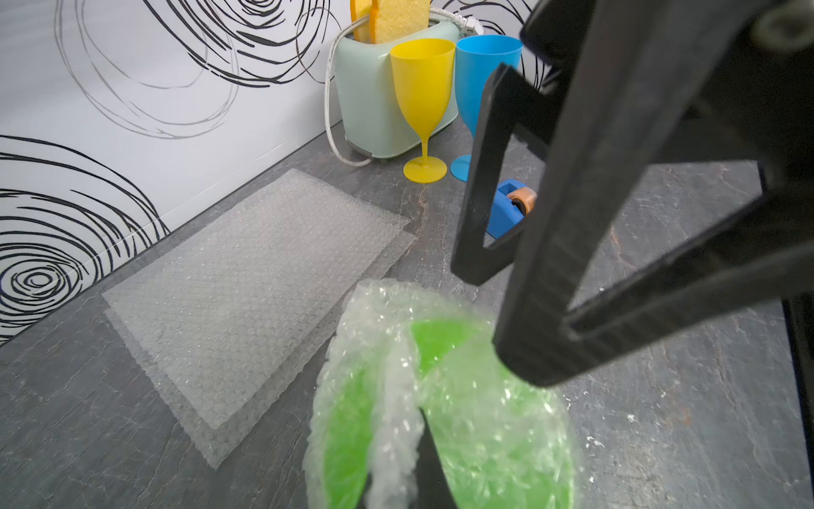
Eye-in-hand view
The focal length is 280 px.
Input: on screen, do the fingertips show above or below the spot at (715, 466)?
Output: Above.
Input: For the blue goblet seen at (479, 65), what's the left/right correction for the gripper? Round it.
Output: Right by 9 centimetres.
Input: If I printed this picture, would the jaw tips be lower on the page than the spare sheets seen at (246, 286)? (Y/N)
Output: Y.
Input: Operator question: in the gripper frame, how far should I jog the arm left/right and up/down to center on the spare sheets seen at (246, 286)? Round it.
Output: Left by 19 centimetres, down by 10 centimetres.
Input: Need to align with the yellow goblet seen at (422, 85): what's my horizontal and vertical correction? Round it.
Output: Right by 2 centimetres, up by 11 centimetres.
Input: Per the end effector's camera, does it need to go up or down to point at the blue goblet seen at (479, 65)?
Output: Up.
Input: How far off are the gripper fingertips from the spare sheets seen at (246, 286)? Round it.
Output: 31 centimetres.
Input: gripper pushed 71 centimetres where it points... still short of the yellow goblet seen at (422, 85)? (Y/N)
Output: N.
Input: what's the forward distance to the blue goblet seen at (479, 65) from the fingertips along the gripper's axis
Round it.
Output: 35 centimetres.
